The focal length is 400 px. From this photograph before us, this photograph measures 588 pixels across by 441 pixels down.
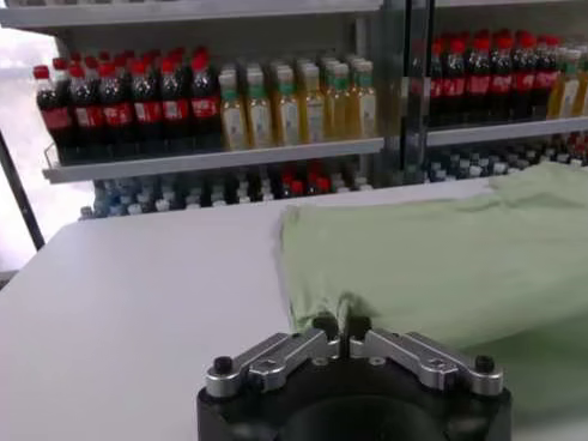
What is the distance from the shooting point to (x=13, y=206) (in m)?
1.68

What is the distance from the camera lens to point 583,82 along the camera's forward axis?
111.1 cm

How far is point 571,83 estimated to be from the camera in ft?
3.61

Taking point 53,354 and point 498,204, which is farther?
point 498,204

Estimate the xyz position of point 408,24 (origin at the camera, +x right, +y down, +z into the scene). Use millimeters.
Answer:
(263, -447, 892)

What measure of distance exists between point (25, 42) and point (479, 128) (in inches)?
58.40

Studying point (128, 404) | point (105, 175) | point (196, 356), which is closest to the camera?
point (128, 404)

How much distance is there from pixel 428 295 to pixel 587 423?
146 millimetres

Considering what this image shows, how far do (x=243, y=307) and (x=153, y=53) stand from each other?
1.04 meters

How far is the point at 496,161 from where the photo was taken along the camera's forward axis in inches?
50.29

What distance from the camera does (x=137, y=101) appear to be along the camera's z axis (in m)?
0.99

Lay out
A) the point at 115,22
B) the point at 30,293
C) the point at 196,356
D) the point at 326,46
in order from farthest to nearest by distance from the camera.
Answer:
the point at 326,46
the point at 115,22
the point at 30,293
the point at 196,356

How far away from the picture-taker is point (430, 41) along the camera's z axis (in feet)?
2.96

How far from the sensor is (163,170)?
105.0cm

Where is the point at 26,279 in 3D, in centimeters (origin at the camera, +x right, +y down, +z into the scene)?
(-27.9, 6.2, 42.5)

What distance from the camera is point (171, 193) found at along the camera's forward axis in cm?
117.0

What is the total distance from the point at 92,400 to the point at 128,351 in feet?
0.15

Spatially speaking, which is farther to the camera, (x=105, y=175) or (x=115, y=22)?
(x=105, y=175)

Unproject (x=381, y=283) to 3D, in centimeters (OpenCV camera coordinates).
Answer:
(8.3, 6.0, 37.1)

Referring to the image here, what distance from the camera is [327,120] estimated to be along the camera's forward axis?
3.528ft

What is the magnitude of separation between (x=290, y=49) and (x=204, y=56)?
0.34 meters

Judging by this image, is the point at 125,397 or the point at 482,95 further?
the point at 482,95

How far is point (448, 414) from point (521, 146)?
1.47 meters
